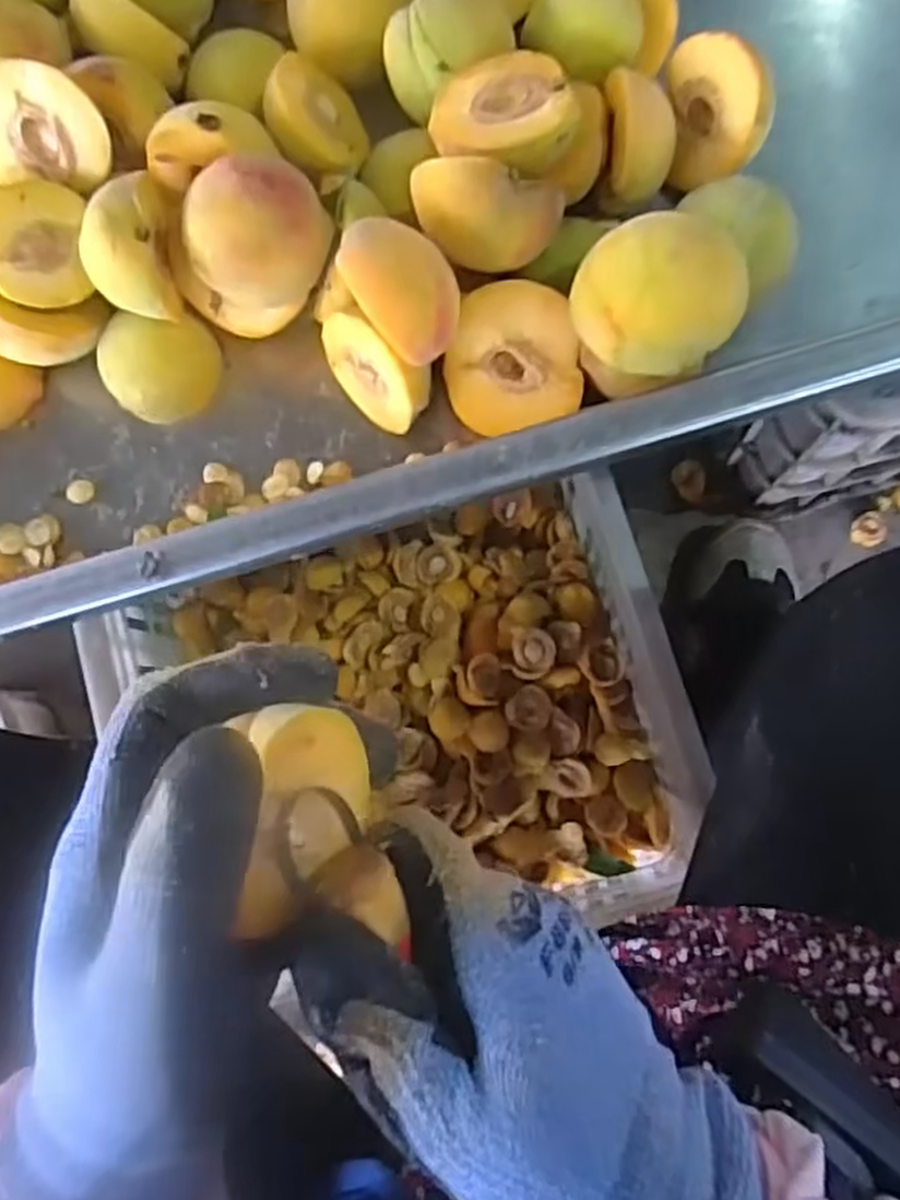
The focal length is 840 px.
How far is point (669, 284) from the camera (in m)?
0.297
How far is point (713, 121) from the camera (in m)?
0.359
